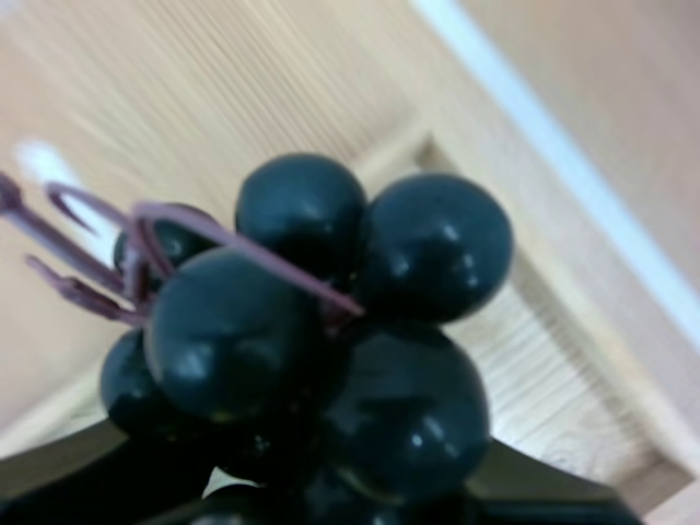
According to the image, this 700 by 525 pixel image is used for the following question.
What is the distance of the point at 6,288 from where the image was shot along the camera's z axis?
18.1cm

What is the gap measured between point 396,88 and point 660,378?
0.520 feet

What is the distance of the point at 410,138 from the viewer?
0.150 metres

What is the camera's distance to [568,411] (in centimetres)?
16.0

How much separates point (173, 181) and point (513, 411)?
0.545ft

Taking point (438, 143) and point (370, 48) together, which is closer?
point (438, 143)

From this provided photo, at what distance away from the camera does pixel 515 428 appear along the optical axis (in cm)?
16.1

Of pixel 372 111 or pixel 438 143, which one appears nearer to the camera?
pixel 438 143

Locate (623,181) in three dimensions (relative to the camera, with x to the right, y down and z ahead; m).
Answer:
(0.110, -0.035, 0.170)

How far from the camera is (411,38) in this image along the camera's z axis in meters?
0.175

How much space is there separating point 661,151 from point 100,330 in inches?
9.59

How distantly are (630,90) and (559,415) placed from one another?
0.134 meters

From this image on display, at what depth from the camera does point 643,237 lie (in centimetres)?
16.9

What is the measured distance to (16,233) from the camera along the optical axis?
18.1 centimetres

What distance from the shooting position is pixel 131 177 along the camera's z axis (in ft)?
0.588

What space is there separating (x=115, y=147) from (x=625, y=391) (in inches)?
8.72

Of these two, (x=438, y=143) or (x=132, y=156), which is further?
(x=132, y=156)

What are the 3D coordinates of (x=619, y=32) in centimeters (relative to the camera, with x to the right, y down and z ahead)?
(10.9, -9.6, 17.2)

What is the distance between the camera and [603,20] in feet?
0.566

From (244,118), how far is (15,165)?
10.2cm

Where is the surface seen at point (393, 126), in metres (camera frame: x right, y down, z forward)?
(0.017, -0.058, 0.175)
